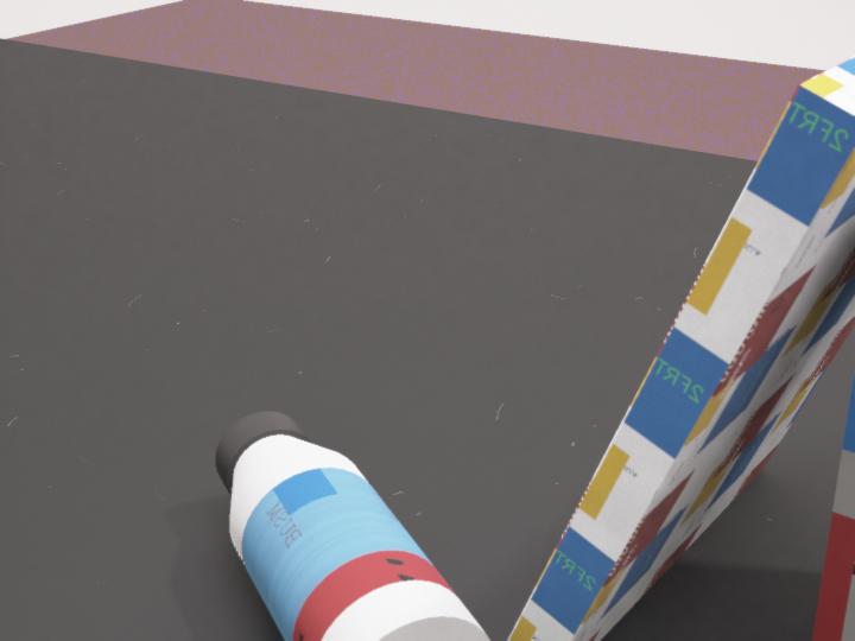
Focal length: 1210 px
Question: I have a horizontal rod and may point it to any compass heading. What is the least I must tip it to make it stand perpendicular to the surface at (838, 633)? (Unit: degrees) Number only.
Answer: 0

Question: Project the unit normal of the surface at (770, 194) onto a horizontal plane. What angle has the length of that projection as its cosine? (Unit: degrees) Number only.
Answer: 0

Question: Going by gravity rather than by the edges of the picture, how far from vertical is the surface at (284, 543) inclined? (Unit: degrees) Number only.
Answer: 44

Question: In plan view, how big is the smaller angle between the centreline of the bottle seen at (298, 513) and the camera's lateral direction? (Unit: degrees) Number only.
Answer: 65

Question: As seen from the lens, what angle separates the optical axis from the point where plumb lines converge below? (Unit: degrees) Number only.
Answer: 65

